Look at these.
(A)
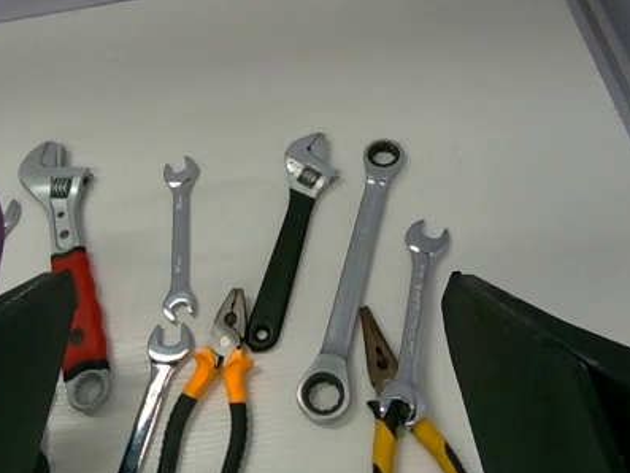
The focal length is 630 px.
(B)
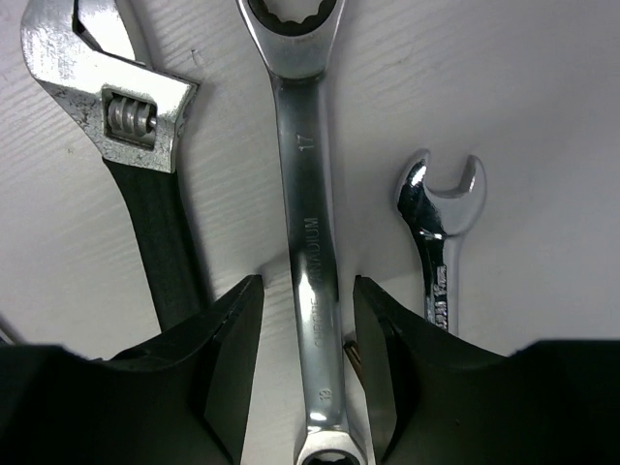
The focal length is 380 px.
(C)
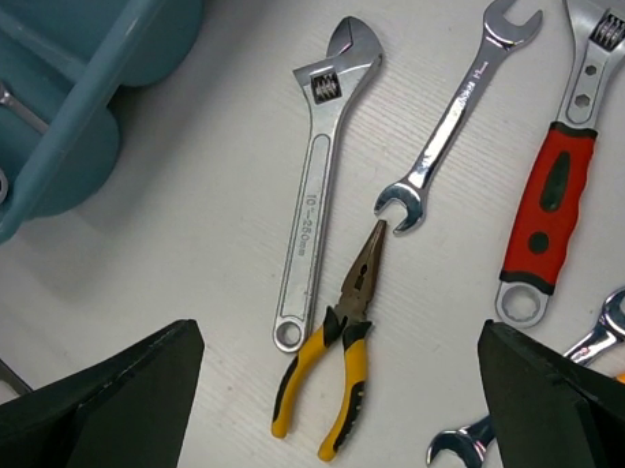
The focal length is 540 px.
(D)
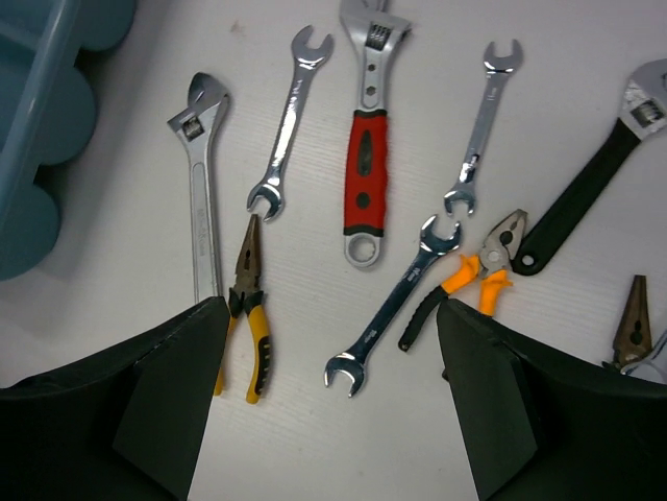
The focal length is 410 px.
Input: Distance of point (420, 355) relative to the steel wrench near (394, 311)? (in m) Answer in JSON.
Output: {"estimate_m": 0.040}
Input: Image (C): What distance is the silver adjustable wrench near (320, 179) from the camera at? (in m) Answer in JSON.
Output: {"estimate_m": 0.384}
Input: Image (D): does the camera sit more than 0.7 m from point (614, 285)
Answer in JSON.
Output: {"estimate": false}
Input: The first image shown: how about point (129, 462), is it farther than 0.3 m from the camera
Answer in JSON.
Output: {"estimate": true}
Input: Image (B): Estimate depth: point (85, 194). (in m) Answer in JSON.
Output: {"estimate_m": 0.136}
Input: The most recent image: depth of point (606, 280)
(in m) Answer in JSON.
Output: {"estimate_m": 0.297}
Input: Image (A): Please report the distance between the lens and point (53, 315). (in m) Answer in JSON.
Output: {"estimate_m": 0.133}
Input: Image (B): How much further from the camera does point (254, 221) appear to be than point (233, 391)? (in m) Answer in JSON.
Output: {"estimate_m": 0.040}
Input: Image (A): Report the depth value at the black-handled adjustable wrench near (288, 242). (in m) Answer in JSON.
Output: {"estimate_m": 0.478}
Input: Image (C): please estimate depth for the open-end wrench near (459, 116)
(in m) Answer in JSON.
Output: {"estimate_m": 0.363}
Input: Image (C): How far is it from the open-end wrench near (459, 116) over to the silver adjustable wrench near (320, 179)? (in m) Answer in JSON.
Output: {"estimate_m": 0.105}
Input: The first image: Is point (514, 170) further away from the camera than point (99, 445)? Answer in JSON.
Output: {"estimate": true}
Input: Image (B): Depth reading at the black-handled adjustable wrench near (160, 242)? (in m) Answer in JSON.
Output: {"estimate_m": 0.137}
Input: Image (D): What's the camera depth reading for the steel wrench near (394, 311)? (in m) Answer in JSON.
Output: {"estimate_m": 0.333}
